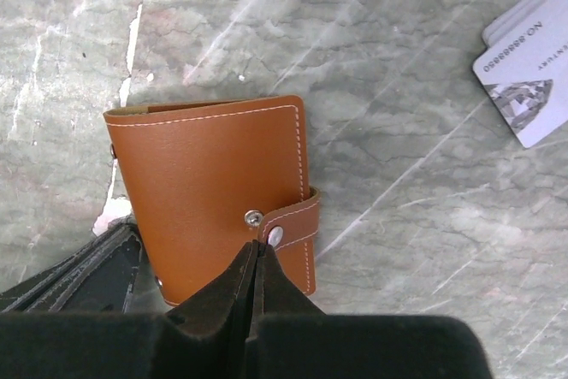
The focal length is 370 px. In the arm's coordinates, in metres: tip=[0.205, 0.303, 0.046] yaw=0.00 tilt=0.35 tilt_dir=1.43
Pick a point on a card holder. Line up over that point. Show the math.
Card holder: pixel (210, 156)
Spot straight below the gripper: (257, 225)
Offset right in the image ≈ -0.018 m
Offset up in the image ≈ 0.034 m
Image right, in the arm's axes = (cos(yaw), sin(yaw)) = (cos(0.00), sin(0.00)) = (1.000, 0.000)
Image up, in the arm's axes = (-sin(yaw), cos(yaw)) = (0.000, 1.000)
Move = offset right × image right + offset up × image up = -0.018 × (1.000, 0.000) + 0.034 × (0.000, 1.000) = (-0.018, 0.034) m
Target = tip + move = (0.205, 0.303) + (-0.018, 0.034) = (0.187, 0.337) m
Distance to move = √((-0.018)² + 0.034²) = 0.038 m
Lined up to begin with (within 0.02 m)? 0.038 ≥ 0.02, so no
